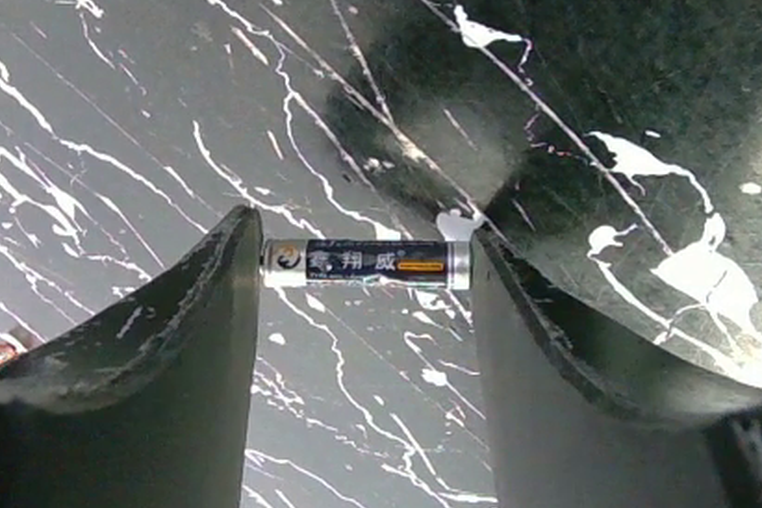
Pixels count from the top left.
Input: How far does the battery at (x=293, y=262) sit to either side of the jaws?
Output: left: 0.017 m
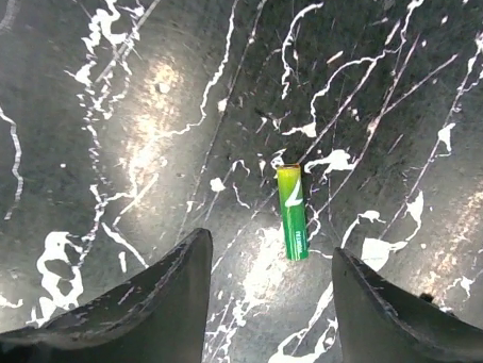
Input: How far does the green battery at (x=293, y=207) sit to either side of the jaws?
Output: right: 0.010 m
